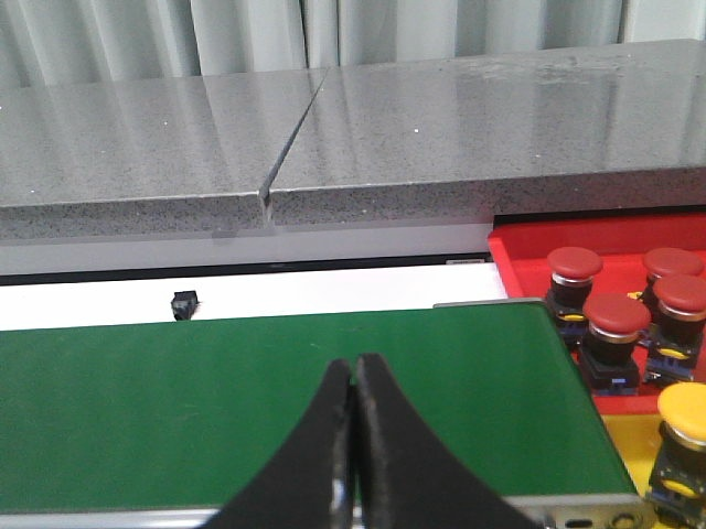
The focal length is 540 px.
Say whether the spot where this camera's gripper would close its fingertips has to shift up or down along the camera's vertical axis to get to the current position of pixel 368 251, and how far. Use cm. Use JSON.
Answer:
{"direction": "up", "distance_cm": 3.2}

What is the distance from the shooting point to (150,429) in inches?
11.80

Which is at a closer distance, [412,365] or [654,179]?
[412,365]

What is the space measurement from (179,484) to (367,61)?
0.985 meters

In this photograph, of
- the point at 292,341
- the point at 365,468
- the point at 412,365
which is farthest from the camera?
the point at 292,341

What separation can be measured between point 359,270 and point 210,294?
6.00 inches

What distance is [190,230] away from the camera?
0.543 m

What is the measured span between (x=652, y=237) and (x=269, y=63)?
32.05 inches

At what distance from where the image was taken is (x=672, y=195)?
49.5cm

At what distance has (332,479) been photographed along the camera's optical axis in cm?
7.0

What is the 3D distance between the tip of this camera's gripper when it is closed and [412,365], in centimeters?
21.4

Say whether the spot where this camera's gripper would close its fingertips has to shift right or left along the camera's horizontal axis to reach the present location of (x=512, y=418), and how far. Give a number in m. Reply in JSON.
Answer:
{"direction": "right", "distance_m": 0.082}

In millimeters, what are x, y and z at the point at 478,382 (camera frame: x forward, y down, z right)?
(308, 74, 73)

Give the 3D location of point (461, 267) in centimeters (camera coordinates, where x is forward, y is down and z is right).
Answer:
(55.0, 1.6, 11.3)

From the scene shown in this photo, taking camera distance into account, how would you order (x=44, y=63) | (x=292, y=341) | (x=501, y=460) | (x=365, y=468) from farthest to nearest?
(x=44, y=63) → (x=292, y=341) → (x=501, y=460) → (x=365, y=468)

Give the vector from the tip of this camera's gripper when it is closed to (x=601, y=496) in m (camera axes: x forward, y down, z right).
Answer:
(0.123, 0.075, 0.107)

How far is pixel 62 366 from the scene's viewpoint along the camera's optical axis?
35.3 centimetres

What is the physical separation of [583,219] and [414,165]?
17.1 centimetres

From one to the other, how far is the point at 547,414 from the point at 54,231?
495 millimetres

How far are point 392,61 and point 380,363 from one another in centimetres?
110.2

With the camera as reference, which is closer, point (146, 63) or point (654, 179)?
point (654, 179)

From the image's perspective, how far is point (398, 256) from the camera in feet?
1.861

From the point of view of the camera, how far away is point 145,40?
1127mm

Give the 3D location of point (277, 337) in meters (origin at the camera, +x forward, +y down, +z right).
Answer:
(0.359, 0.057, -0.048)

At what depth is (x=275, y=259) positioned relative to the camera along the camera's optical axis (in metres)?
0.576

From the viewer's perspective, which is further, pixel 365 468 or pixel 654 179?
pixel 654 179

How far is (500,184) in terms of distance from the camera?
0.501 metres
